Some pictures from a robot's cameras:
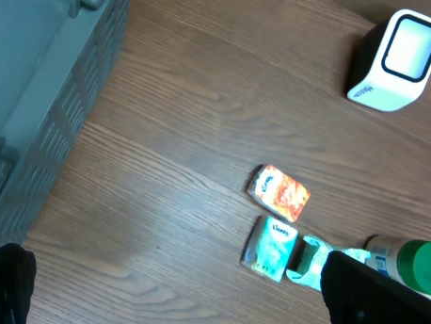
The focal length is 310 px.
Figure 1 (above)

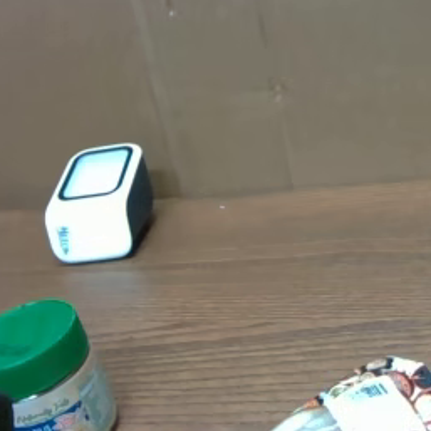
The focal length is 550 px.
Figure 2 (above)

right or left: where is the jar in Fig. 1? right
